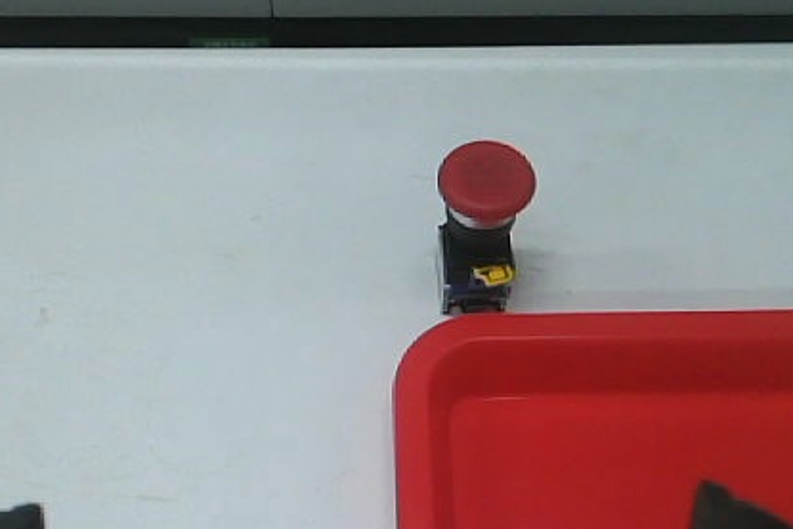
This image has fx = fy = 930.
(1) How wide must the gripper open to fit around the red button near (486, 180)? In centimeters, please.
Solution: Roughly 3.8 cm.
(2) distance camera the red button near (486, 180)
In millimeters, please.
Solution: Roughly 370 mm.
